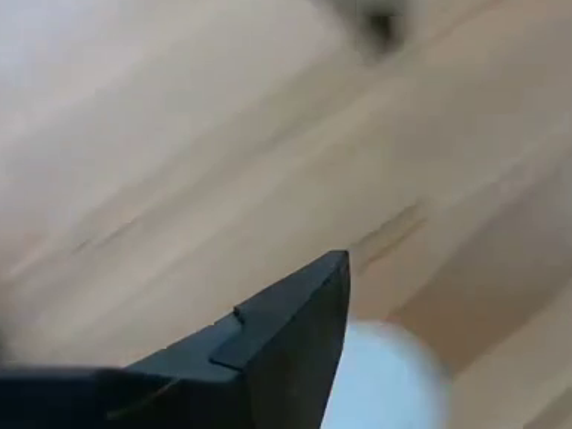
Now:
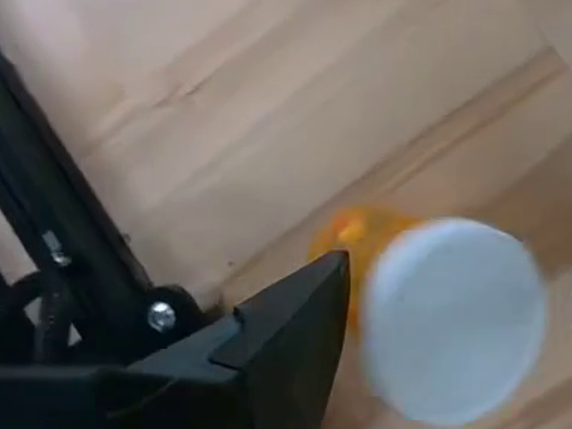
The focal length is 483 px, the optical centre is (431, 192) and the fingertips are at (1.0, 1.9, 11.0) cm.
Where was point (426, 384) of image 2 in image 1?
out of view
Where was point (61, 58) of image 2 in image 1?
out of view
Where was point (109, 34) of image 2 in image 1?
[32, 189]
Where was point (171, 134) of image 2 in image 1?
[82, 277]
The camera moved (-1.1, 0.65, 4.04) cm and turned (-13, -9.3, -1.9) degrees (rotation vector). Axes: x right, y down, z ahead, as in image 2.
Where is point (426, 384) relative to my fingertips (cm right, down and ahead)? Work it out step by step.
In image 1: out of view, so can't triangulate
Depth by eye ≈ 10.5 cm
Right of the camera = (x - centre x) * depth / focal length = (426 - 431) * 10.5 / 483 = -0.1 cm
Down from the camera = (y - centre y) * depth / focal length = (384 - 192) * 10.5 / 483 = 4.2 cm
Offset = (right, down, depth) - fingertips = (-0.1, 4.2, 10.5) - (1.0, 1.9, 11.0) = (-1.1, 2.3, -0.5) cm
If I closed now, would that point be between the fingertips? no
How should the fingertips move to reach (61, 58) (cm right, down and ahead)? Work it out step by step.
In image 1: out of view, so can't triangulate
Depth by eye ≈ 20.2 cm
Right of the camera ≈ -15.7 cm
Down from the camera ≈ -5.7 cm
Offset = (right, down, depth) - fingertips = (-15.7, -5.7, 20.2) - (1.0, 1.9, 11.0) = (-16.7, -7.6, 9.2) cm
If I closed now, would that point be between the fingertips? no
